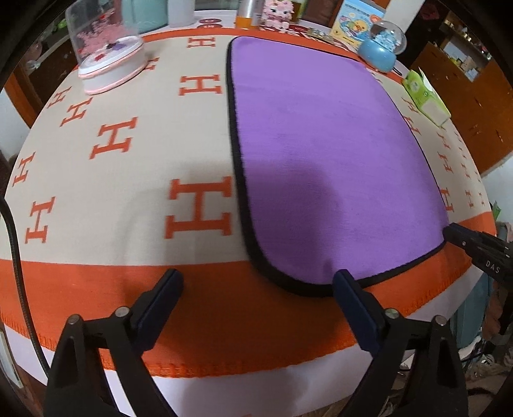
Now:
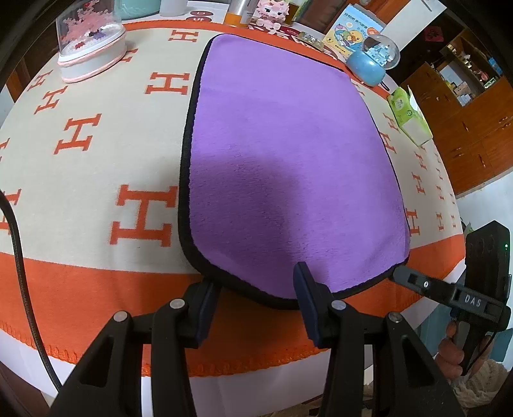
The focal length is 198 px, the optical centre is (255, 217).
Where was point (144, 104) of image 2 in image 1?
[180, 105]
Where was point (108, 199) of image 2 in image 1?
[158, 194]
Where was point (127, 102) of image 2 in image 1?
[163, 104]
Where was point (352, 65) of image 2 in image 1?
[364, 54]
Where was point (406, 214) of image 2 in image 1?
[440, 191]
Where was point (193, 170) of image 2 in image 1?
[247, 159]
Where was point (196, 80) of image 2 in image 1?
[228, 80]
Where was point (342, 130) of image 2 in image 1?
[371, 116]
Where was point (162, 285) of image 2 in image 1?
[226, 275]
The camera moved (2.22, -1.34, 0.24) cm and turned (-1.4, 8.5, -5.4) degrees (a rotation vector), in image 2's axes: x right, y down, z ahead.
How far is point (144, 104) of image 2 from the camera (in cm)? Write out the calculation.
Same point in image 1: (180, 105)
Lens distortion: too large to triangulate
Depth by eye ≈ 14.6 cm
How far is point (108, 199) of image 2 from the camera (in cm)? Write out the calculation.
Same point in image 1: (158, 194)
Lens distortion: too large to triangulate
Depth by eye ≈ 11.6 cm
